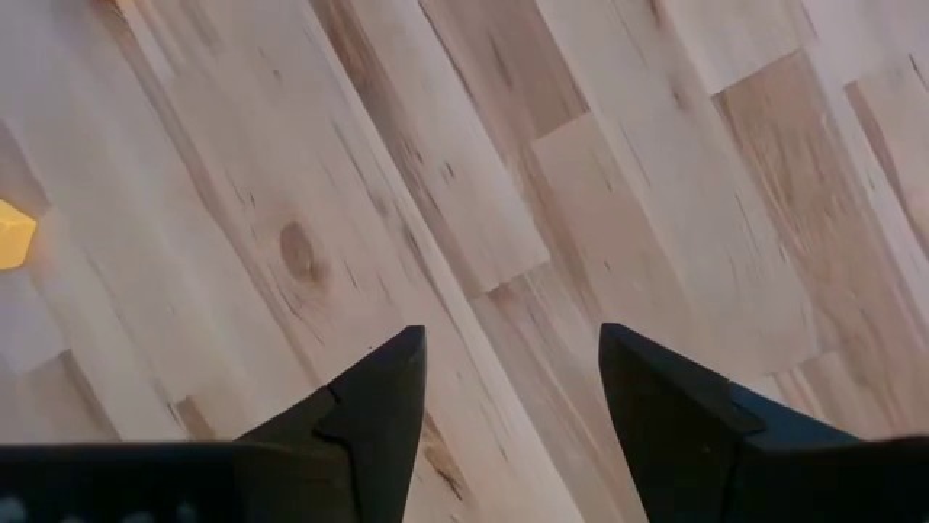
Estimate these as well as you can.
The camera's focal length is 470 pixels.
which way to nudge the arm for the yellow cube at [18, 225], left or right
left
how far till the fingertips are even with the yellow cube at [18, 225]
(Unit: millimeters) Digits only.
145
